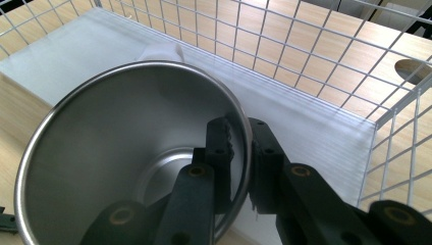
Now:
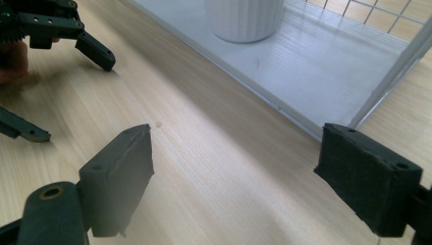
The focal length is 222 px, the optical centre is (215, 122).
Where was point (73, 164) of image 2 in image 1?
out of view
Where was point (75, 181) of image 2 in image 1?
out of view
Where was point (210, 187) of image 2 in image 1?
out of view
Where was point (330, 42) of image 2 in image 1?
[292, 131]
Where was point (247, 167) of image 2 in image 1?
out of view
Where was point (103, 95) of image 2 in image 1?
out of view
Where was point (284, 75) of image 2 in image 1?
hidden
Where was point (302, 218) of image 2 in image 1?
out of view
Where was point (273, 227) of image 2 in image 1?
out of view
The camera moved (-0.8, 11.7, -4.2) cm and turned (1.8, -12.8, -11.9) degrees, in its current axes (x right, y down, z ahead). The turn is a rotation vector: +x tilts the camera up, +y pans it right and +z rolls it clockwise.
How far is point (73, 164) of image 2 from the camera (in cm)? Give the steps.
Same point in image 1: out of view, so can't triangulate
Depth ~ 17.7 cm
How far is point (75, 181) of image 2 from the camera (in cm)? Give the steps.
Same point in image 1: out of view, so can't triangulate
Depth ~ 16.7 cm
